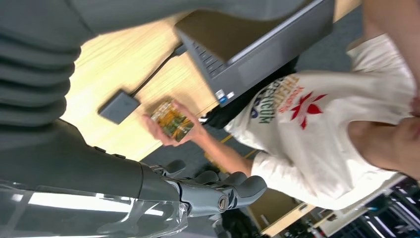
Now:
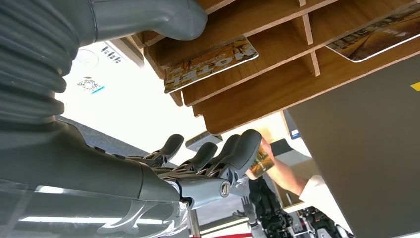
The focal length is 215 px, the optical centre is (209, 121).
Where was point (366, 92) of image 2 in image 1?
out of view
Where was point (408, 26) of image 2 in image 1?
out of view
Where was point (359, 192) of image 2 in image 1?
[228, 34]
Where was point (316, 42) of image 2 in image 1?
out of view
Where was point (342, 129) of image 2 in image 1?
[220, 14]
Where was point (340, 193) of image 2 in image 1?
[212, 44]
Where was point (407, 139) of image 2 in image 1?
out of view
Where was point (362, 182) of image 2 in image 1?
[231, 28]
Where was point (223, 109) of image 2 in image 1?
out of view
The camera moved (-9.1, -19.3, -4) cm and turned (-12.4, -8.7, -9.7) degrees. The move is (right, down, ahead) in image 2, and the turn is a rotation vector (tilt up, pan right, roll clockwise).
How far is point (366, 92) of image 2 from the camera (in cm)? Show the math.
In image 1: out of view, so can't triangulate
Estimated depth ≈ 28.6 cm
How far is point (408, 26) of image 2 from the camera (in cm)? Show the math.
In image 1: out of view, so can't triangulate
Estimated depth ≈ 11.6 cm
